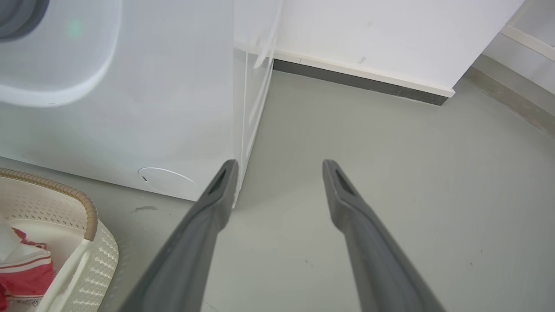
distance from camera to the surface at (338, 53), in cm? 75.3
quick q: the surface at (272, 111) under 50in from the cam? yes
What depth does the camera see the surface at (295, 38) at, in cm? 74.1
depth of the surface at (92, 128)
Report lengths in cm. 28.6
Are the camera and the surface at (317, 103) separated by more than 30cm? yes
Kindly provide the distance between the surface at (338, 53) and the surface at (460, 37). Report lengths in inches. 14.7
